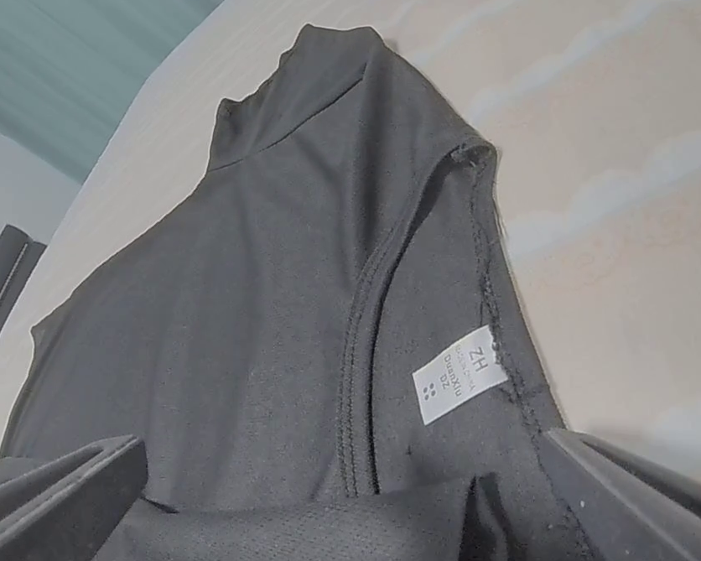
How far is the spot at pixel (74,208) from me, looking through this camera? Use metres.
~0.946 meters
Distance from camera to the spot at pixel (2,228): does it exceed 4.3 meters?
no
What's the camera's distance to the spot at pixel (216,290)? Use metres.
~0.257 meters
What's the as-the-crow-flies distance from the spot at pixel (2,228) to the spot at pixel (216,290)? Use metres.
~2.551 meters
